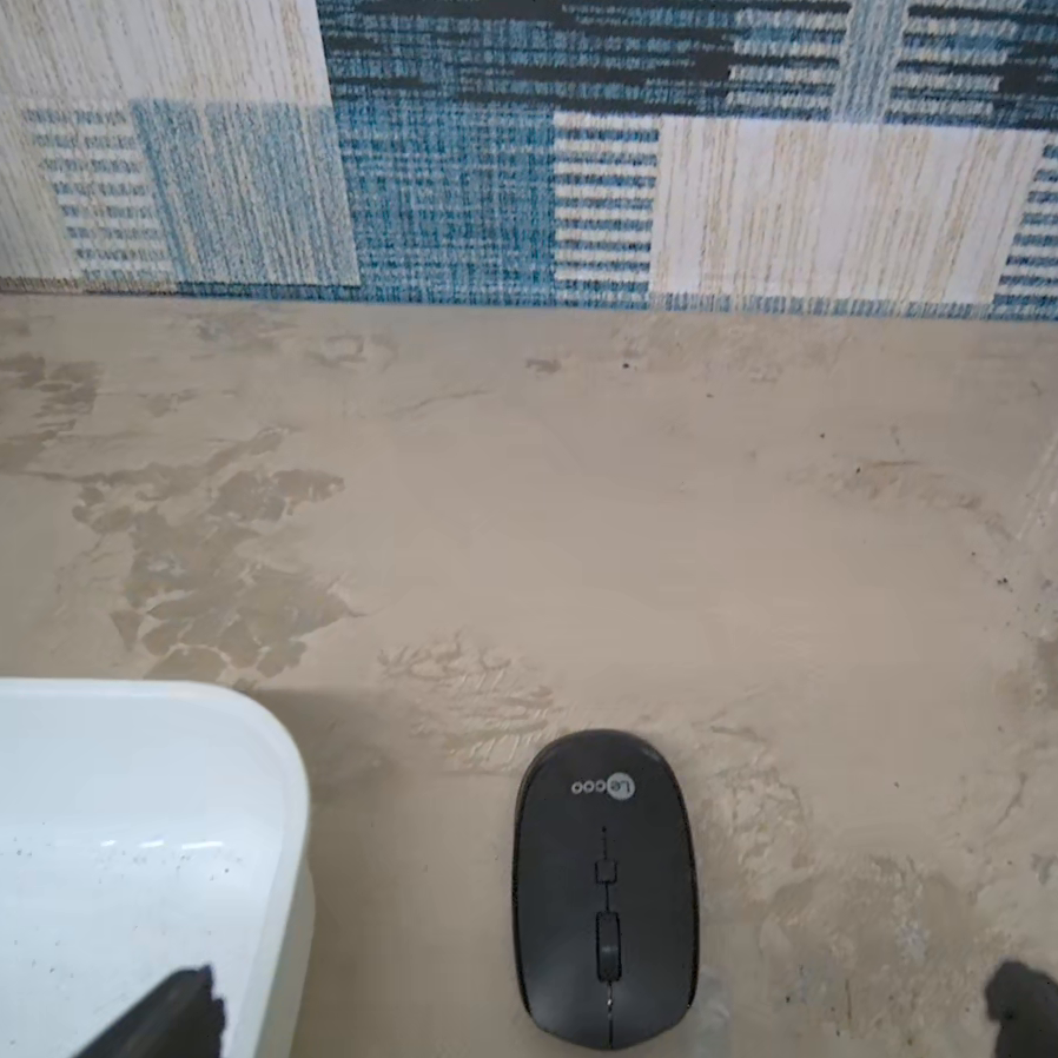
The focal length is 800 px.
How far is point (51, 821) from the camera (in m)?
0.276
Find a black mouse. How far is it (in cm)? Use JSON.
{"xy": [601, 845], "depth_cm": 25.3}
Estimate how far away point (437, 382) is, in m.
0.490
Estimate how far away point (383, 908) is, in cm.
26.7
